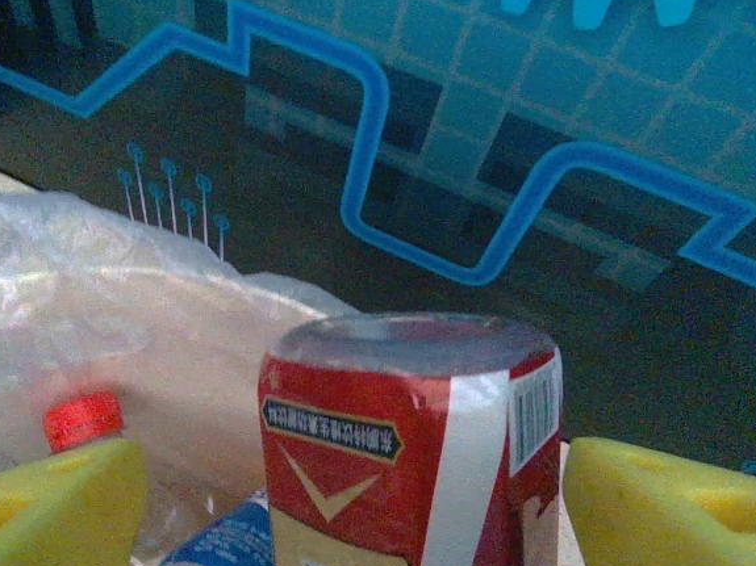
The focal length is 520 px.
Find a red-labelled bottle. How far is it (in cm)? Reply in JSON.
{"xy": [408, 458], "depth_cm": 7.5}
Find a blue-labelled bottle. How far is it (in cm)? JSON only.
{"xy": [220, 550], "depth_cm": 16.5}
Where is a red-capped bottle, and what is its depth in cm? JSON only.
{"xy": [84, 420], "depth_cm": 21.4}
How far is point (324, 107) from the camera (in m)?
0.351
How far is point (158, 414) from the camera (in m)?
0.240
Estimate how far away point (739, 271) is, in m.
0.308
